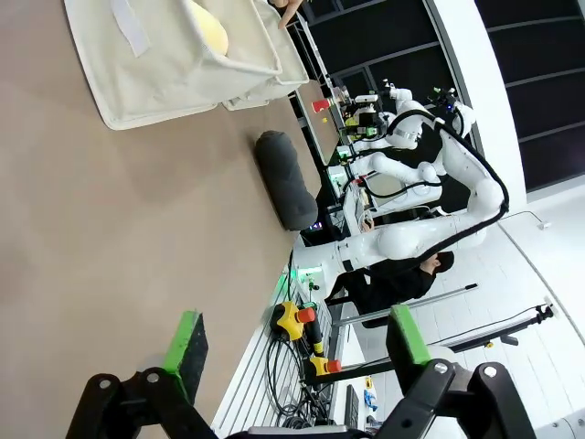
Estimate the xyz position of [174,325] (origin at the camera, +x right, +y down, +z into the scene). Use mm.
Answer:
(-120, 102, 313)

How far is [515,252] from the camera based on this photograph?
3.262 metres

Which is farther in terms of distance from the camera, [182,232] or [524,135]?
[524,135]

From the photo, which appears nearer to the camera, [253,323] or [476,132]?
[253,323]

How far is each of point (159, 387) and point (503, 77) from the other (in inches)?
196.08

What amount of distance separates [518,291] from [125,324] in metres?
3.498

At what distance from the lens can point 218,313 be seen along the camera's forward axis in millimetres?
394

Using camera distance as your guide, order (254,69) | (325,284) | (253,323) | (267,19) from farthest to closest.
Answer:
1. (325,284)
2. (267,19)
3. (253,323)
4. (254,69)

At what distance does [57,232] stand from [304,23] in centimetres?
502.9

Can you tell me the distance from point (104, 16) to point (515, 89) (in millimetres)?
4948

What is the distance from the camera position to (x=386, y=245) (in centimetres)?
97.0

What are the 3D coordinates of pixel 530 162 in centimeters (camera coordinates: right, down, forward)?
(345.6, -90.2, 385.7)

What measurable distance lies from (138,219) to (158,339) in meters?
0.121

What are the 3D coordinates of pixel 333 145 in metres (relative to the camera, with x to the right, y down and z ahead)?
(0.333, -0.634, 2.597)

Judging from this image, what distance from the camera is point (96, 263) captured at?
0.804 feet

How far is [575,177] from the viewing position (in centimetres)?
367.1

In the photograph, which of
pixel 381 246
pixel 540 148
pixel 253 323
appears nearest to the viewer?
pixel 253 323

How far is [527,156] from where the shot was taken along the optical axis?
3.842 m

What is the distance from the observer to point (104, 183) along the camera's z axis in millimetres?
277

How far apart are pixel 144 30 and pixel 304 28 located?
488.1 cm

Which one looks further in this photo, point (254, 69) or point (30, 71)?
point (254, 69)

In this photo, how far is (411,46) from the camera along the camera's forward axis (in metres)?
4.003

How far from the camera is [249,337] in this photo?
44.0cm
